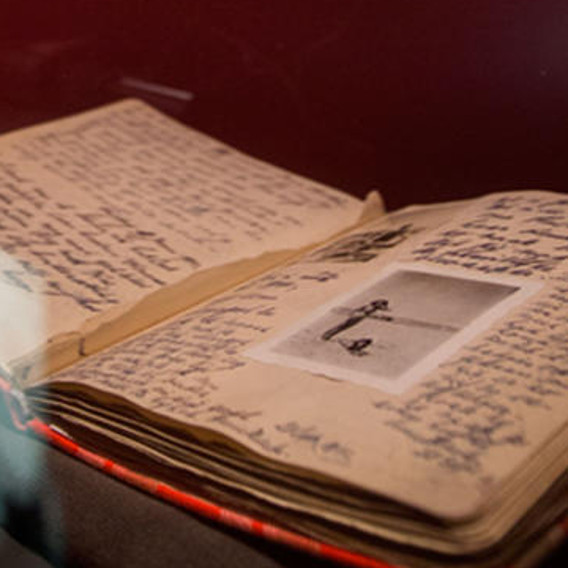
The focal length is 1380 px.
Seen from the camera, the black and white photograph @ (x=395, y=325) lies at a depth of 32.3 cm.
